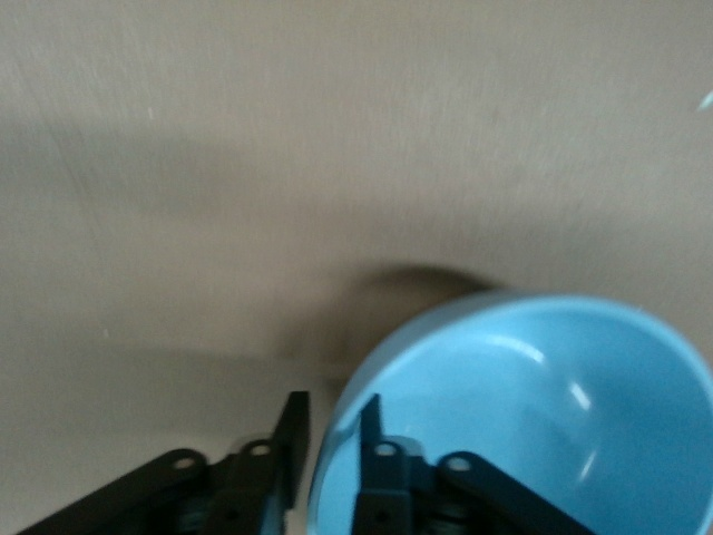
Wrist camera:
[request] Am I, at my fingertips, closer than 0.22 m to the blue bowl at pixel (580, 395)?
A. No B. Yes
[reply] B
